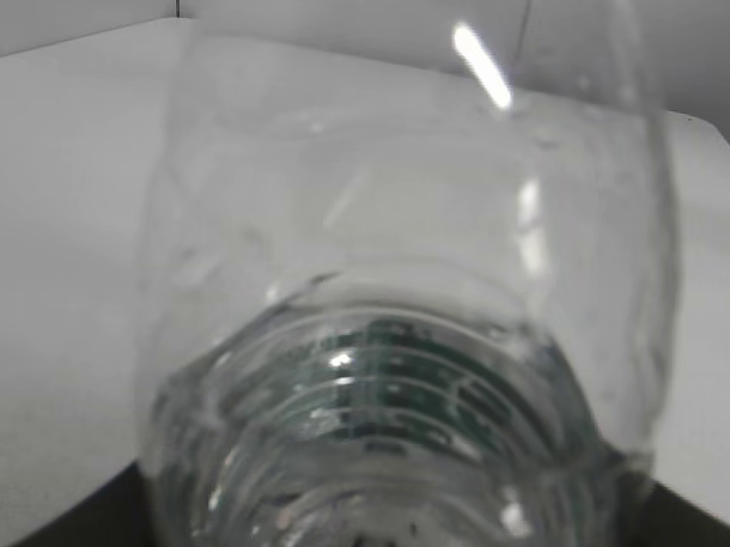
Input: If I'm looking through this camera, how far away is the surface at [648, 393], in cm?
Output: Around 22.2 centimeters.
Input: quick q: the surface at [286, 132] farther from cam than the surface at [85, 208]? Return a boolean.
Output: True
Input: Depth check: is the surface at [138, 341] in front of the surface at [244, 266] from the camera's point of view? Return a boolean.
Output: True
